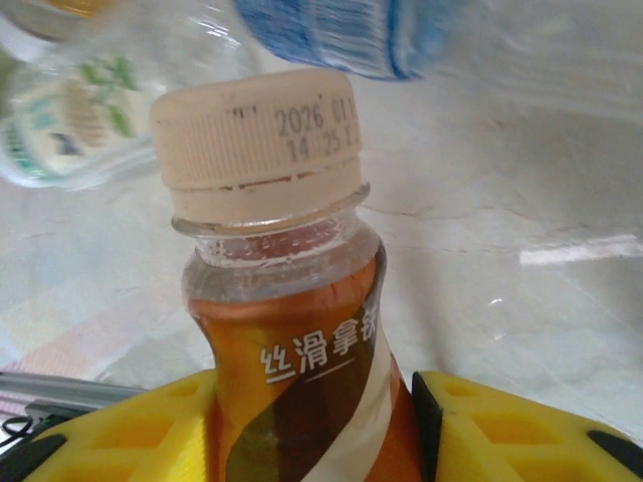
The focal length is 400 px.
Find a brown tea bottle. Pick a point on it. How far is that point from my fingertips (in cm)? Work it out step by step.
Where the fingertips would meet: pixel (323, 391), depth ≈ 9.3 cm
Brown tea bottle: pixel (257, 153), depth ≈ 5.8 cm
Ahead = object depth − fingertip depth = 5.8 − 9.3 = -3.5 cm
Right of the fingertips ≈ -1.0 cm
Down from the fingertips ≈ -4.8 cm
Distance = √(ahead² + right² + down²) = √((-3.5)² + (-1.0)² + (-4.8)²) = 6.0 cm
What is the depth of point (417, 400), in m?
0.083
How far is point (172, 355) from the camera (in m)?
0.291
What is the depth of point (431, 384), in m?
0.080
